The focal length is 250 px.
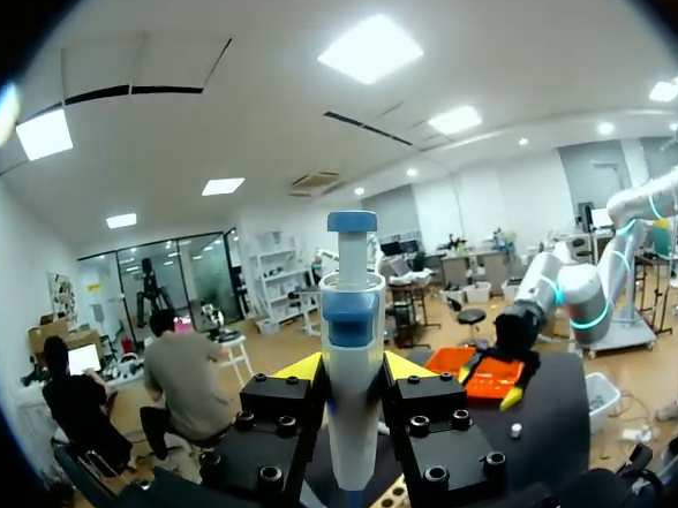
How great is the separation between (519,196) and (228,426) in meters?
5.584

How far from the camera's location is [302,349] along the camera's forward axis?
318.8cm

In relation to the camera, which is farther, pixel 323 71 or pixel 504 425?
pixel 323 71

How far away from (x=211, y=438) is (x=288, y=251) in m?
4.400

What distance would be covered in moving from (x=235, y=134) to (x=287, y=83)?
878 mm

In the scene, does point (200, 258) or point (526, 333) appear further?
point (200, 258)

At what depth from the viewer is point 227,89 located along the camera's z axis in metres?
1.450

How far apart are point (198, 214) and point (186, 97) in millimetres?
3774

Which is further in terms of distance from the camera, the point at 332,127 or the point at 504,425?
the point at 332,127

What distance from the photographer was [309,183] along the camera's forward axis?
4.476 metres

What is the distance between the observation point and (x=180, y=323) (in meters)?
1.689

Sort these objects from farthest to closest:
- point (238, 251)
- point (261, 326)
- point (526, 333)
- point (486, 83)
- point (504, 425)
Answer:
point (238, 251) → point (261, 326) → point (486, 83) → point (504, 425) → point (526, 333)

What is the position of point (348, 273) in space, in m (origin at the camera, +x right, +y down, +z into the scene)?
(0.003, 0.007, 0.083)

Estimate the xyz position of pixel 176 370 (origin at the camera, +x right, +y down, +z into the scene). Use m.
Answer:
(-0.899, 0.622, 1.014)

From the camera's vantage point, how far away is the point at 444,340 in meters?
2.496

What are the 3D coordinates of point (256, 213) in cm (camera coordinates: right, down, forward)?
(-172.9, -85.1, 489.9)

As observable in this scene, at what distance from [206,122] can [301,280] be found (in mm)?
3983

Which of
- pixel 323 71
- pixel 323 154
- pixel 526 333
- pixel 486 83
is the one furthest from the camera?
pixel 323 154

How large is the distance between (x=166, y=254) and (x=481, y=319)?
6.020m

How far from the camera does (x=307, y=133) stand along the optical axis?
8.423 ft

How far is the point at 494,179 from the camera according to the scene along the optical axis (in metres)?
4.156

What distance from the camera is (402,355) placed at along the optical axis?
2399mm

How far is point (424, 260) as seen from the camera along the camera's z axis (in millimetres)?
4985
